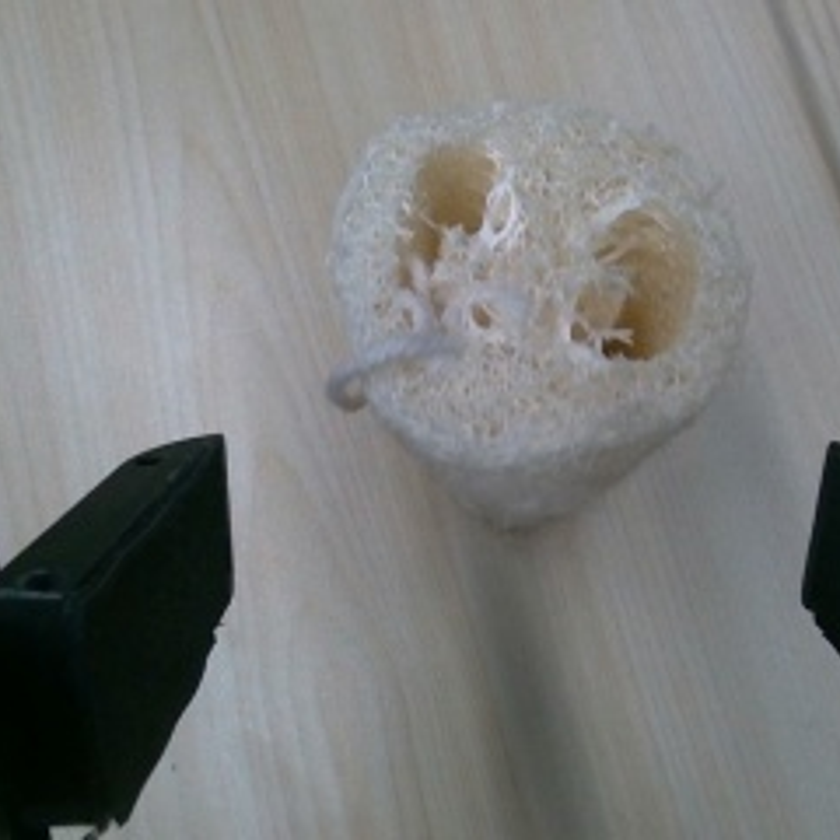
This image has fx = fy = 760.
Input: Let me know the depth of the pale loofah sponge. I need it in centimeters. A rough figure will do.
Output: 10 centimeters
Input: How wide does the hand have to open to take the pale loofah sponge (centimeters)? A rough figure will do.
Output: 6 centimeters
